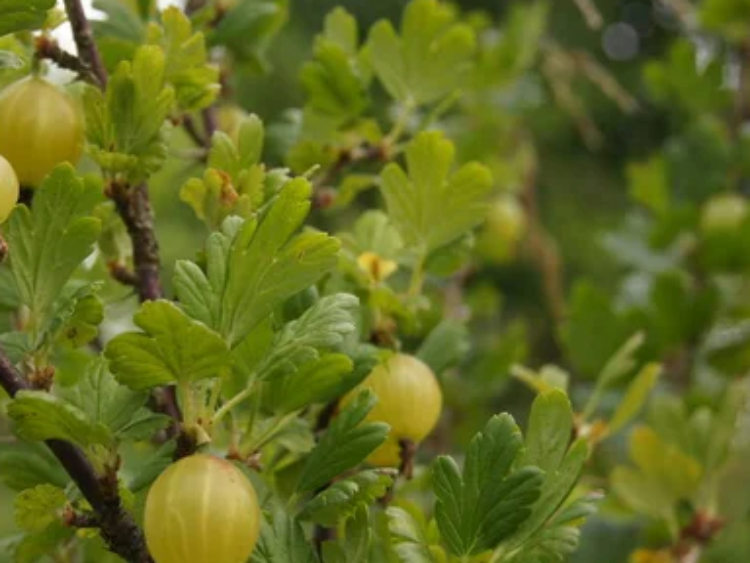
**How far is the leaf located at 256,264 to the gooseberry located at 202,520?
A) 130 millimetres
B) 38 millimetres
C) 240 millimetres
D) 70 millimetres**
B) 38 millimetres

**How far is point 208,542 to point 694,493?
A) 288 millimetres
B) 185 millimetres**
B) 185 millimetres

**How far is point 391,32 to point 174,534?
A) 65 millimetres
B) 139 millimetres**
B) 139 millimetres

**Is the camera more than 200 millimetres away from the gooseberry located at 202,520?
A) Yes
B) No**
A) Yes

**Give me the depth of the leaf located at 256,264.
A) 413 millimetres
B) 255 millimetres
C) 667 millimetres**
B) 255 millimetres

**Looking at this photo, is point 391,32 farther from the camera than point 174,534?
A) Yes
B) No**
A) Yes

